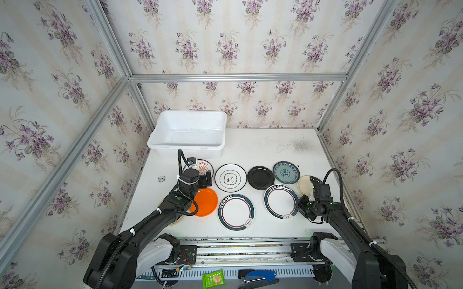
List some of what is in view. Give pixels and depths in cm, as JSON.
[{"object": "white plate black flower outline", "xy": [229, 177], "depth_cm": 98.2}, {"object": "green rimmed white plate", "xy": [236, 212], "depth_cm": 85.5}, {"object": "aluminium rail base", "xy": [232, 256], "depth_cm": 75.2}, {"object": "white plastic bin", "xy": [199, 134], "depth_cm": 119.8}, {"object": "aluminium frame top bar", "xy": [333, 76], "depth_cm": 101.7}]
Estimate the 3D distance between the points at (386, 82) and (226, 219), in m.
0.953
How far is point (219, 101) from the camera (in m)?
1.160
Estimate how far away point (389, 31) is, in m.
0.769
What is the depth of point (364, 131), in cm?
90.7
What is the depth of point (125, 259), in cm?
39.2
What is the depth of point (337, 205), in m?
0.626
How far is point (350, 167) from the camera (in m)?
1.021
